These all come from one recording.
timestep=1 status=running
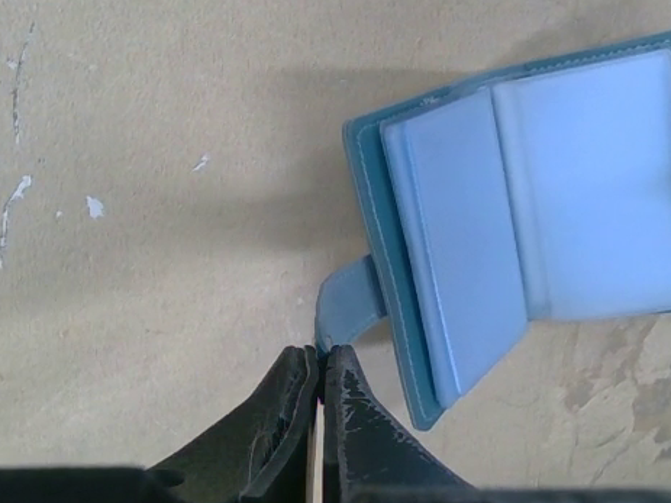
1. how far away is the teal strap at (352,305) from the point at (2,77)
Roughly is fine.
approx 12 cm
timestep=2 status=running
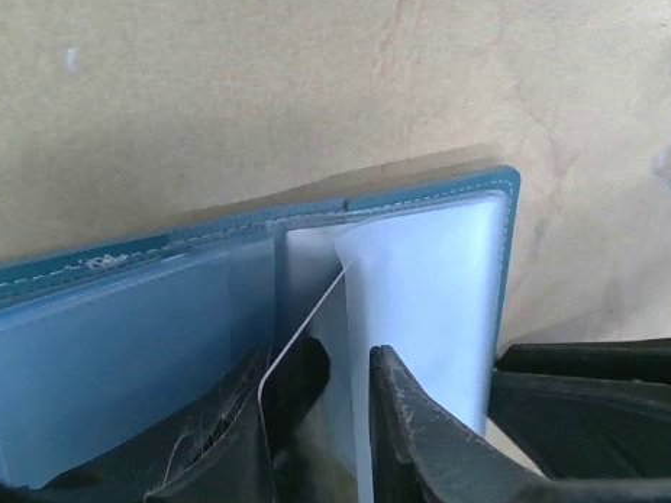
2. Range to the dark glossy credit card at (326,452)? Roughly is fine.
Estimated at 15 cm.
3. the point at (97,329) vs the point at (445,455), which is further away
I think the point at (97,329).
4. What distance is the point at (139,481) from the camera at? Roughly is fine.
Around 7 cm.
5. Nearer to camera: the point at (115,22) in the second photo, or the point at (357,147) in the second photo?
Pretty sure it's the point at (115,22) in the second photo.
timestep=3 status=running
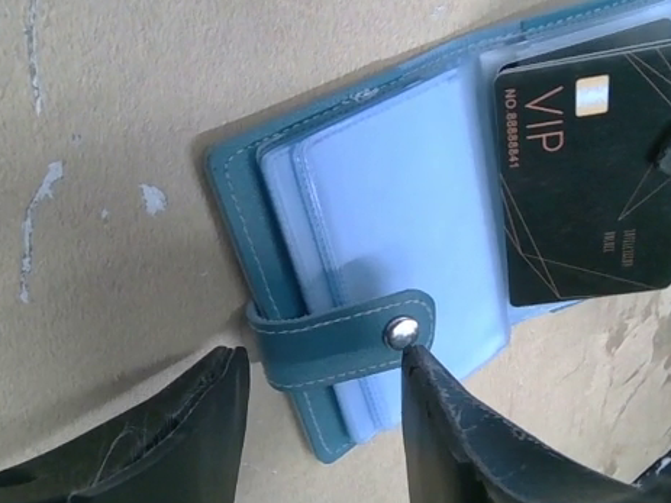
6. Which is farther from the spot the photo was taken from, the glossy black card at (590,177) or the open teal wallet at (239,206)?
The glossy black card is further away.
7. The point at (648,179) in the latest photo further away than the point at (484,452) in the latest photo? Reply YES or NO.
YES
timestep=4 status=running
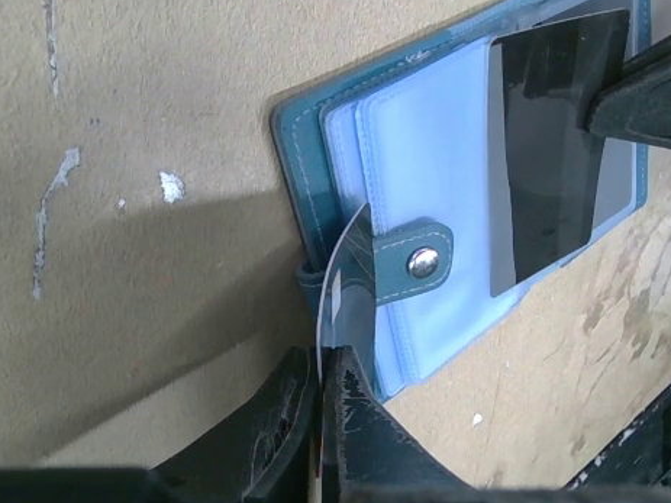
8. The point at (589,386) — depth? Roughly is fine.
Maybe 30 cm.
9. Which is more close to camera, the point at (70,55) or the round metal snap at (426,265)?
That would be the point at (70,55).
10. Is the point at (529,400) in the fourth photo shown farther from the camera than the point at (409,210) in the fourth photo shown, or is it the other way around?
The point at (529,400) in the fourth photo shown.
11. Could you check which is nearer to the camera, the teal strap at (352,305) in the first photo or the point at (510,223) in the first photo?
The teal strap at (352,305) in the first photo is closer.
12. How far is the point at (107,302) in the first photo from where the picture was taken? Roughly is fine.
Its depth is about 21 cm.
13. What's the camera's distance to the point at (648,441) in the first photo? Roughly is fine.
30 cm, roughly.
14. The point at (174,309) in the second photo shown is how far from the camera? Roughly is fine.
About 14 cm.
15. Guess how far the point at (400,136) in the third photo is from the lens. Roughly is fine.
Approximately 16 cm.
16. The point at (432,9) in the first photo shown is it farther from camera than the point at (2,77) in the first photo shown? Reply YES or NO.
YES
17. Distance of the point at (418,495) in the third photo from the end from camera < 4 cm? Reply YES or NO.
NO
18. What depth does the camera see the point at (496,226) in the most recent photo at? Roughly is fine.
It's roughly 20 cm from the lens.
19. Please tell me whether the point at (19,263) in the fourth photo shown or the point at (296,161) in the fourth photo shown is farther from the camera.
The point at (296,161) in the fourth photo shown lies farther out.
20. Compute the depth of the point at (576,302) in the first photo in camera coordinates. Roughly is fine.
It's about 23 cm away.
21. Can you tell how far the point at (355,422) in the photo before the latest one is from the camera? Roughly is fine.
Looks like 18 cm.
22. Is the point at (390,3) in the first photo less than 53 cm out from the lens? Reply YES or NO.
YES
